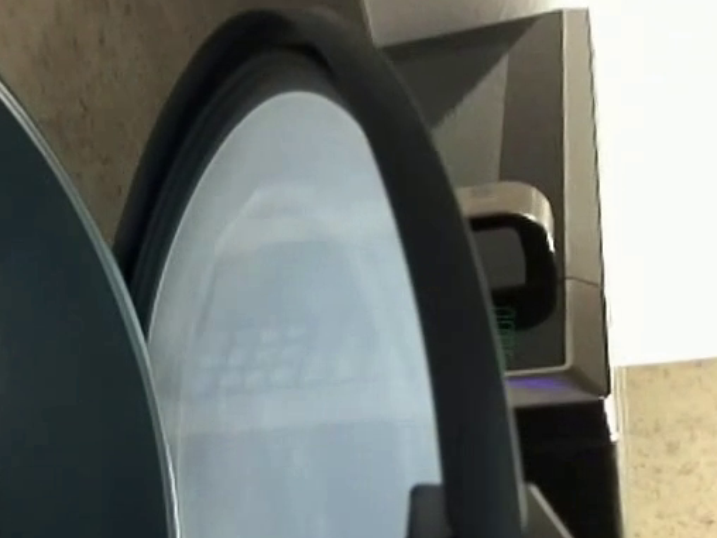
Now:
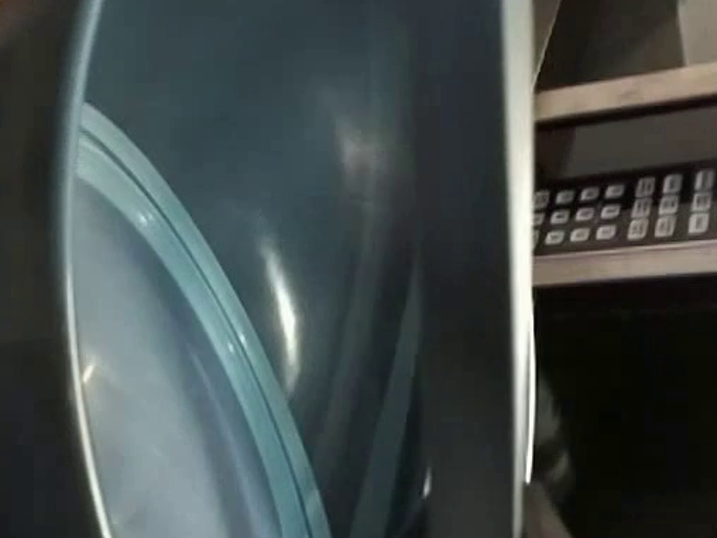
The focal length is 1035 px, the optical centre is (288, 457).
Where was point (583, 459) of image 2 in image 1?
out of view
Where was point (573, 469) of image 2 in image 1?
out of view
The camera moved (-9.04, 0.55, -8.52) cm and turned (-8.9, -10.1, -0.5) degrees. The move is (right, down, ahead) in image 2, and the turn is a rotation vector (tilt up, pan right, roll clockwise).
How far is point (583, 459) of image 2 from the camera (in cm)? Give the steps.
Same point in image 1: out of view, so can't triangulate
Depth ~ 74.0 cm
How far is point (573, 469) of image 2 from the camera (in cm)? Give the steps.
Same point in image 1: out of view, so can't triangulate
Depth ~ 75.2 cm
